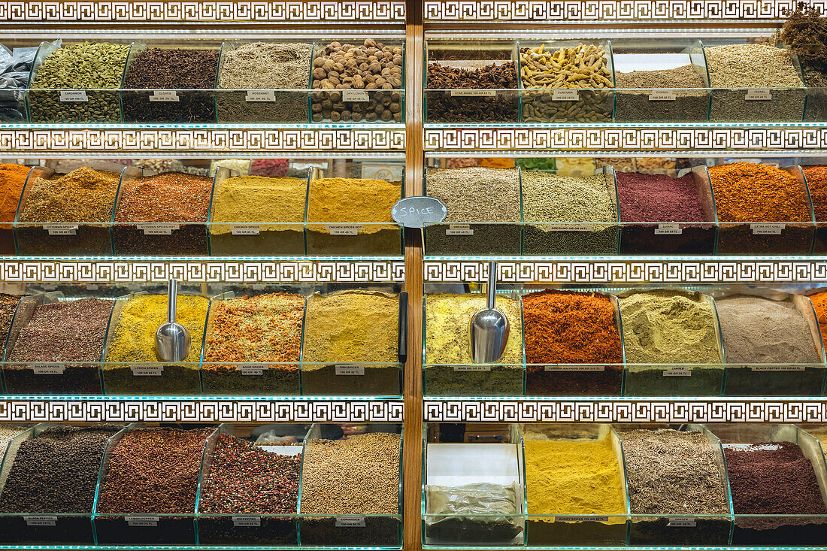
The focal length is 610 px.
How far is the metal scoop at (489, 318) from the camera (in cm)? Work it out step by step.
Opposite edges: (490, 261), (490, 362)
Actual span ≈ 34.8 cm
Span in the image = 362 - 261 = 101 px
Distance from the camera = focal length * actual span / span in the image = 610 * 34.8 / 101 = 210.2 cm
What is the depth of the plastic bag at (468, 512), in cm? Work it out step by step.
Opposite edges: (425, 517), (522, 517)
Actual span ≈ 32.8 cm
Span in the image = 522 - 425 = 97 px
Distance from the camera = focal length * actual span / span in the image = 610 * 32.8 / 97 = 206.3 cm
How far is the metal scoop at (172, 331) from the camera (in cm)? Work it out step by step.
Opposite edges: (170, 280), (174, 361)
Actual span ≈ 28.5 cm
Span in the image = sqrt((174 - 170)^2 + (361 - 280)^2) = 81 px
Distance from the camera = focal length * actual span / span in the image = 610 * 28.5 / 81 = 214.6 cm
